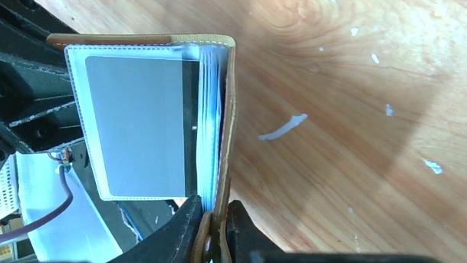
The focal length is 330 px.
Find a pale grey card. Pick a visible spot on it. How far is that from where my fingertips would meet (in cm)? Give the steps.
Where the fingertips would meet: pixel (215, 203), depth ≈ 14.9 cm
Pale grey card: pixel (136, 84), depth ≈ 15.3 cm
Ahead = object depth - fingertip depth = 15.3 - 14.9 = 0.4 cm
Right of the fingertips ≈ -3.7 cm
Down from the fingertips ≈ -5.5 cm
Straight-line distance = √(ahead² + right² + down²) = √(0.4² + (-3.7)² + (-5.5)²) = 6.6 cm
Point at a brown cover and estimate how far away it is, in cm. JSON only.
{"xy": [212, 223], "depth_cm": 11.9}
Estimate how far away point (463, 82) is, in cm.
10.8
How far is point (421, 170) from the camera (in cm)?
12.3
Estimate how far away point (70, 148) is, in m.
0.427
